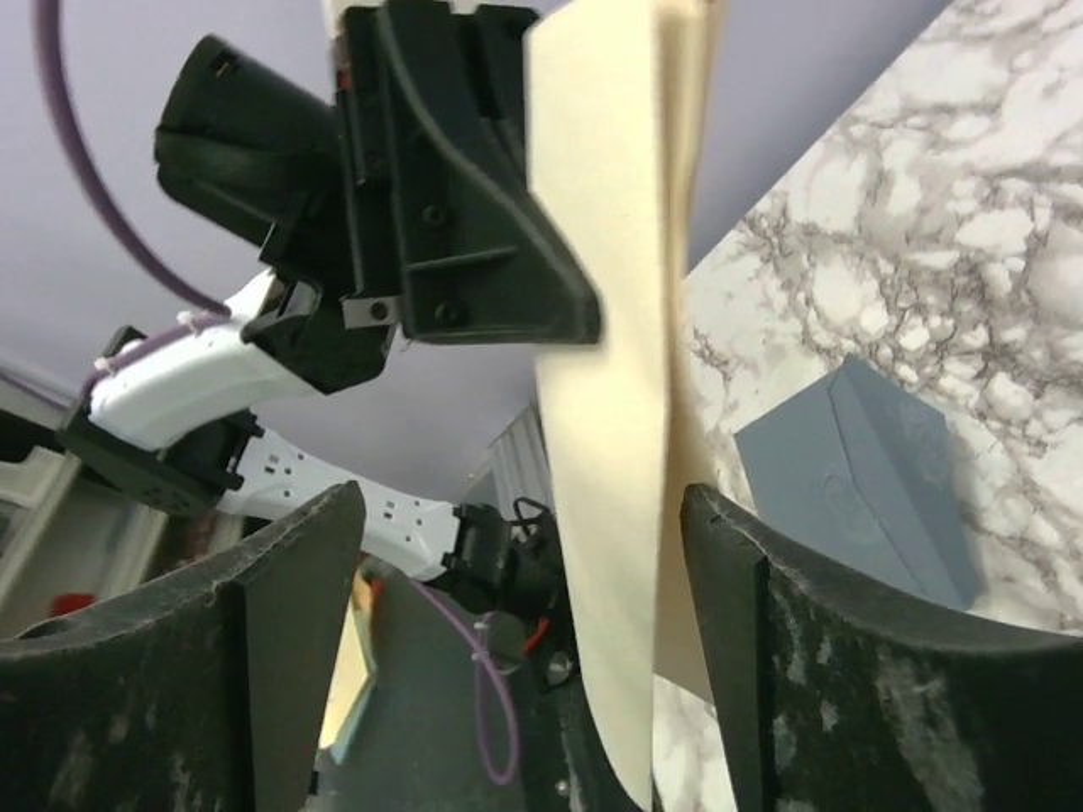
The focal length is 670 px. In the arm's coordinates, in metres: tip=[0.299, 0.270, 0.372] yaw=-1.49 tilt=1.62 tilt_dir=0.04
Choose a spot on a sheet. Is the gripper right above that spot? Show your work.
Sheet: at (615, 126)
Going straight down, the gripper lands at: (602, 541)
Error right in the image ≈ 0.062 m
Error up in the image ≈ 0.042 m
Image right, in the arm's axes = (cos(yaw), sin(yaw)) = (cos(-1.49), sin(-1.49)) = (0.081, -0.997)
Image up, in the arm's axes = (-sin(yaw), cos(yaw)) = (0.997, 0.081)
Move = error right * image right + error up * image up = 0.062 * (0.081, -0.997) + 0.042 * (0.997, 0.081) = (0.047, -0.058) m
Target = tip + move = (0.299, 0.270) + (0.047, -0.058) = (0.346, 0.212) m
Distance to move = sqrt(0.047^2 + (-0.058)^2) = 0.075 m
Lined up (within 0.02 m)? 0.075 >= 0.02, so no
